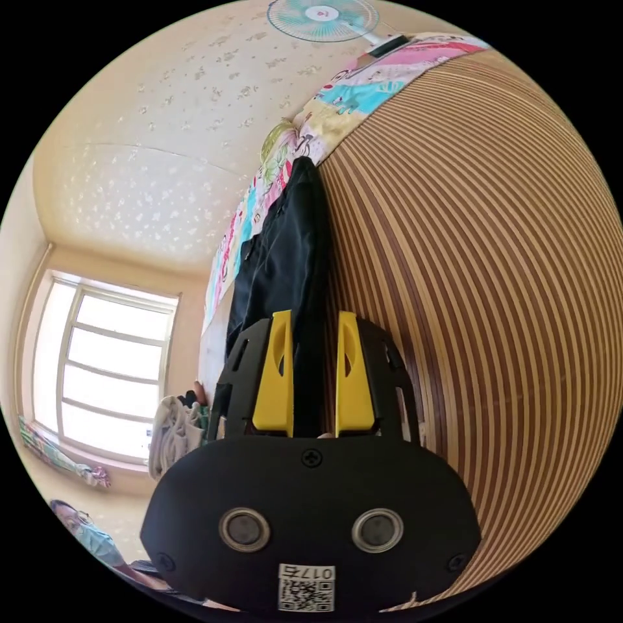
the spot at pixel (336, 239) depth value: 18.8 centimeters
